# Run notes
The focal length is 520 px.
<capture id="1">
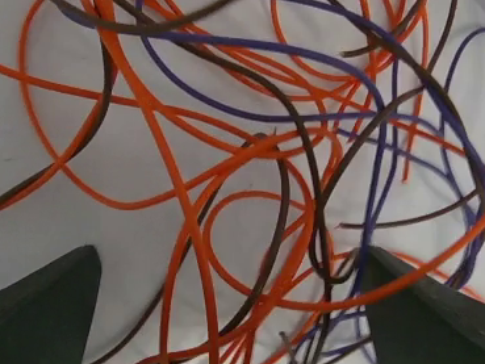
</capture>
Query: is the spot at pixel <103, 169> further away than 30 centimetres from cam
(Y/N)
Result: N
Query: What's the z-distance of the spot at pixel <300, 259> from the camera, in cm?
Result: Maybe 17.4 centimetres.
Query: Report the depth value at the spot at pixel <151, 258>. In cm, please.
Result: Roughly 16.3 centimetres from the viewpoint.
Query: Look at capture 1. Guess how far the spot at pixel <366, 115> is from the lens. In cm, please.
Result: Its depth is about 18.3 centimetres.
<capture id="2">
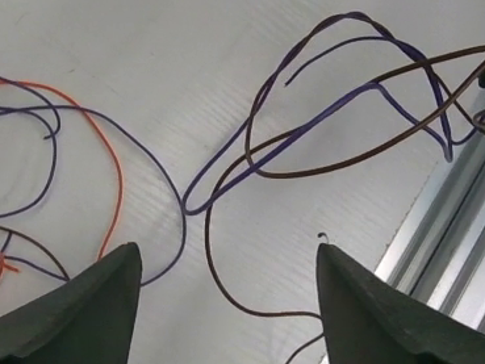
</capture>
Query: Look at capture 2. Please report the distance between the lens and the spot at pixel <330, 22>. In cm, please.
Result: Close to 34.5 centimetres.
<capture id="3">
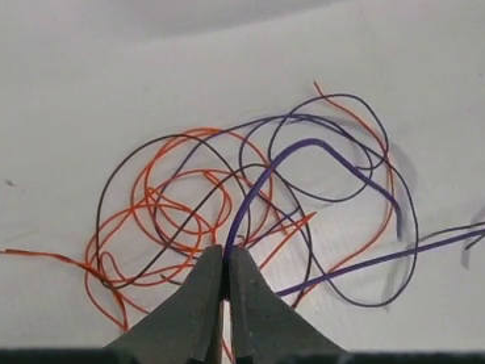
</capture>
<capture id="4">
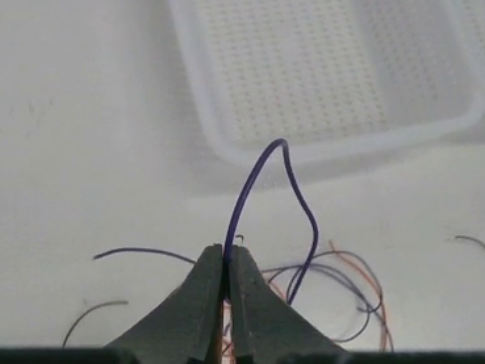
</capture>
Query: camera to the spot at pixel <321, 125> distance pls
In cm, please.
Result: 55.4 centimetres.
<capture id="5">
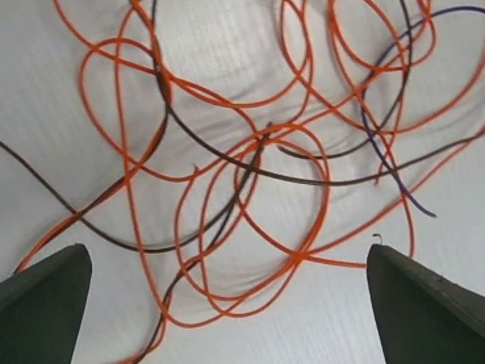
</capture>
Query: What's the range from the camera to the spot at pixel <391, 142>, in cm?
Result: Looks like 26.0 centimetres.
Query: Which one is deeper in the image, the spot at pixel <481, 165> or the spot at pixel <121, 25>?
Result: That's the spot at pixel <481, 165>.
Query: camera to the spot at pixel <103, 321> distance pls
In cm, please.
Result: 24.1 centimetres.
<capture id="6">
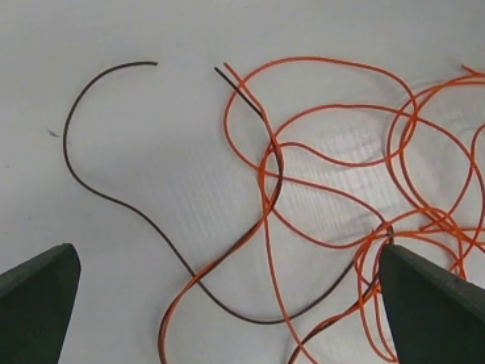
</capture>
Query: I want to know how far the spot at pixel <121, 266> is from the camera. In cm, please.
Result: 29.3 centimetres.
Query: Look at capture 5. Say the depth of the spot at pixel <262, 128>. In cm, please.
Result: Somewhere near 24.1 centimetres.
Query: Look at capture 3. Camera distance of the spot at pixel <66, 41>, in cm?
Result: It's about 38.6 centimetres away.
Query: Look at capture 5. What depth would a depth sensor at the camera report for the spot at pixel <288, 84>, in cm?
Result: The camera is 24.0 centimetres from the spot at pixel <288, 84>.
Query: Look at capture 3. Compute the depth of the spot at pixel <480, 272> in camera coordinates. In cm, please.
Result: 39.9 centimetres or so.
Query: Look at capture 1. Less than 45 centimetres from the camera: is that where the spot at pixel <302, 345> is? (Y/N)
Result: Y
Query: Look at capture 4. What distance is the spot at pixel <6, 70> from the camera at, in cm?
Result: The depth is 53.0 centimetres.
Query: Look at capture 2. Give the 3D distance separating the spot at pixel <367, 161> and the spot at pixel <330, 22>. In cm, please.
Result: They're about 9.6 centimetres apart.
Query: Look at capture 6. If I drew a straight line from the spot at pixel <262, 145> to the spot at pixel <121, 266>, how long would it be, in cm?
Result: 10.6 centimetres
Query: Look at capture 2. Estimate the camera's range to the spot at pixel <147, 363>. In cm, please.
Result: Roughly 29.5 centimetres from the viewpoint.
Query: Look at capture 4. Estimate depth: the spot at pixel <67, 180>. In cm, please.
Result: It's about 49.8 centimetres away.
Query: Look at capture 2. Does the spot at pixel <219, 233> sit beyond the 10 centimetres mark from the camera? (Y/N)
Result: Y
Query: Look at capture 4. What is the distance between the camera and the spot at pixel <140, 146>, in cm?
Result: 52.2 centimetres, roughly.
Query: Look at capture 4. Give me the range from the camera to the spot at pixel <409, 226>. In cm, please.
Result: About 53.3 centimetres from the camera.
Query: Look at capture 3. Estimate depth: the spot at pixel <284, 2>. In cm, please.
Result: Maybe 42.3 centimetres.
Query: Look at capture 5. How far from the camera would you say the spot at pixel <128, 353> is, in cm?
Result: I'd estimate 24.8 centimetres.
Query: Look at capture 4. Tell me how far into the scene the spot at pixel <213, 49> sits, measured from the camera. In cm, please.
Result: The depth is 56.7 centimetres.
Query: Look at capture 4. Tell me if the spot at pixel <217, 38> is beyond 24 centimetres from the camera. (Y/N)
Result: Y
